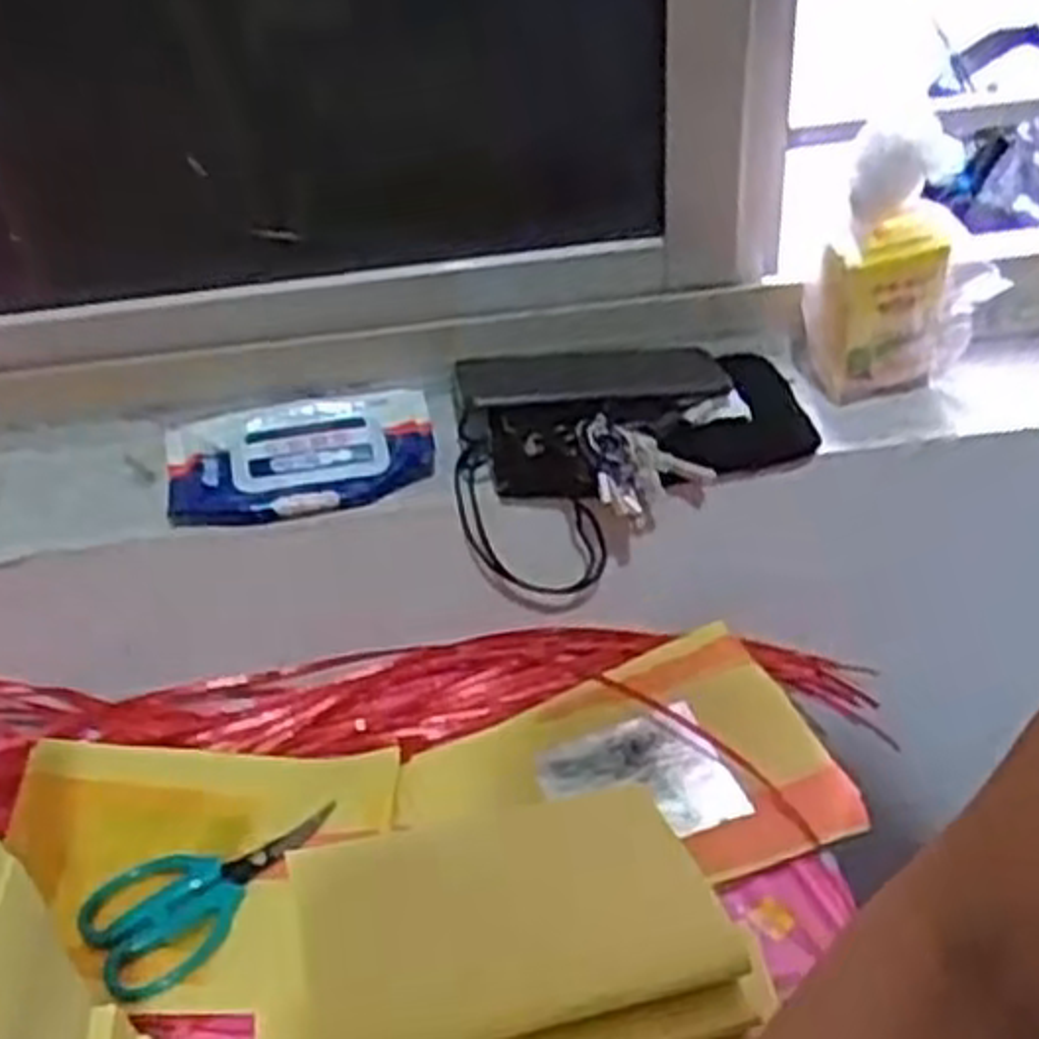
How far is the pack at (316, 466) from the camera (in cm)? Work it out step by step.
Edges: (166, 483), (434, 435)
Real span ≈ 17.4 cm
Apparent span = √((434 − 166)² + (483 − 435)²) = 272 px
Focal length ≈ 1290 px
Depth = focal length × real span / apparent span = 1290 × 17.4 / 272 = 82.5 cm
